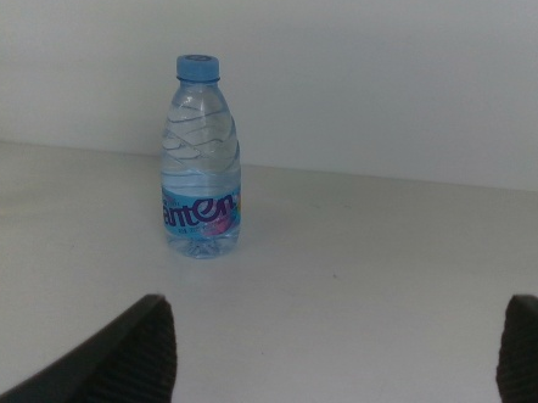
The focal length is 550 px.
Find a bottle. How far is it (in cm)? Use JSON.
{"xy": [200, 152], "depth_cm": 44.3}
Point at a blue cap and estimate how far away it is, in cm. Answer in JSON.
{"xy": [197, 66], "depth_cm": 42.8}
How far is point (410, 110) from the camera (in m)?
0.63
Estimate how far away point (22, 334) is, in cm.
38.0
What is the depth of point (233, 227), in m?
0.49
